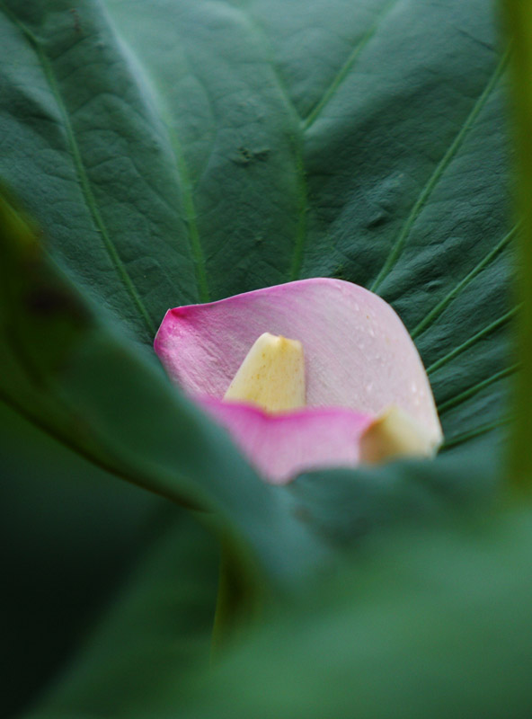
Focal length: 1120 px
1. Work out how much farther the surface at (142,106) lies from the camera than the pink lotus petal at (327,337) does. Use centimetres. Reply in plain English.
My estimate is 8cm.
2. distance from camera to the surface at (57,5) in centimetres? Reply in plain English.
That's 42cm.
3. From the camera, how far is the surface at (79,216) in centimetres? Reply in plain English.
Its depth is about 39cm.
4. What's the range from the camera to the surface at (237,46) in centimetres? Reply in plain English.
Roughly 43cm from the viewpoint.
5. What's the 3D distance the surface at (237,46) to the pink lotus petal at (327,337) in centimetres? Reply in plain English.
Around 15cm.
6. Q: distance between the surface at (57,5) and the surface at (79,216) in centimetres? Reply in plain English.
~9cm
